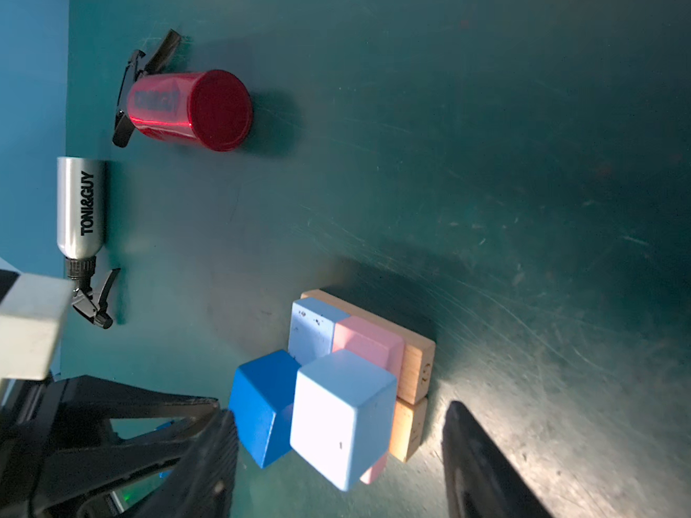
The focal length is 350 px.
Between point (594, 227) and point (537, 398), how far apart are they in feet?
0.21

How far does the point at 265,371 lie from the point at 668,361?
6.01 inches

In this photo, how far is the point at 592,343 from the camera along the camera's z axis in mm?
132

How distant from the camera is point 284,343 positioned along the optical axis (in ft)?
0.77

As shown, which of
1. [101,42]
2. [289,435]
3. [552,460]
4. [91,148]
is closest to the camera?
[552,460]

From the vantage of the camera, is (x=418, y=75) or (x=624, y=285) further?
(x=418, y=75)

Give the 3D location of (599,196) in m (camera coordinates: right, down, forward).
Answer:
(0.088, -0.021, 0.124)

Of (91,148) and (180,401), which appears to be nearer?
(180,401)

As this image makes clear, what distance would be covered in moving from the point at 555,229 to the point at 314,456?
0.393 feet

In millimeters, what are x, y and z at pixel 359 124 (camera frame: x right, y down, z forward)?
(7, -67, 182)

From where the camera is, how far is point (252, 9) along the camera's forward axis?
0.23m

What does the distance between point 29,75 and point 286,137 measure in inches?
21.21

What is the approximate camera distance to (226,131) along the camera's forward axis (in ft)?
0.72

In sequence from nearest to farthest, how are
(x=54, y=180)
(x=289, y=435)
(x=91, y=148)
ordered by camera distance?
(x=289, y=435)
(x=91, y=148)
(x=54, y=180)

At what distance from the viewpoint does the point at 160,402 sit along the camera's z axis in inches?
7.90

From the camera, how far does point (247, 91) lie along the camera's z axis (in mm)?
223

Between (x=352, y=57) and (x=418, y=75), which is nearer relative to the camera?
(x=418, y=75)

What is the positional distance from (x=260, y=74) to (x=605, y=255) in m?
0.21

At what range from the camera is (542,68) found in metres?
0.13

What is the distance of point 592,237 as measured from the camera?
0.13 m

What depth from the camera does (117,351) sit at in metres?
0.43

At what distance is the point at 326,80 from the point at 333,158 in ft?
0.14

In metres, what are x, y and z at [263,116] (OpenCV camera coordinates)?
(-0.056, -0.091, 0.228)
